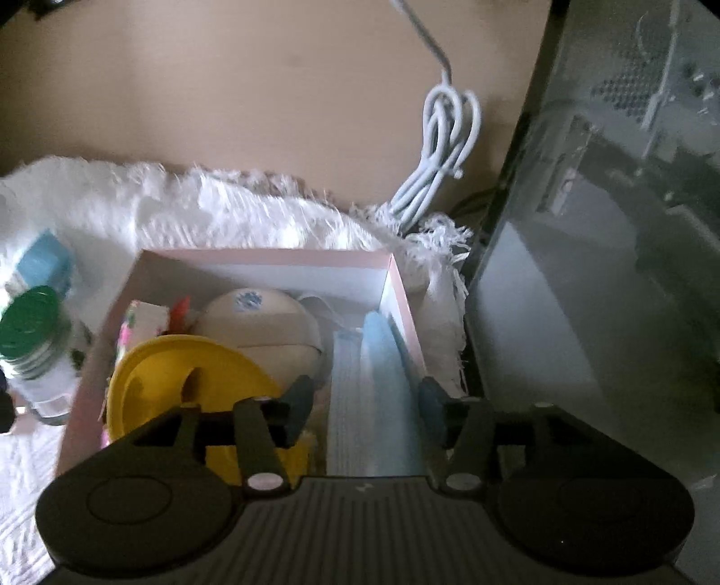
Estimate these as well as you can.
Is the spot at (366, 67) further back in the scene than the spot at (584, 123)?
yes
Compare the depth of the spot at (546, 159) and the spot at (207, 303). Which is farther?
spot at (207, 303)
the depth at the spot at (165, 299) in cm? Number only.
23.1
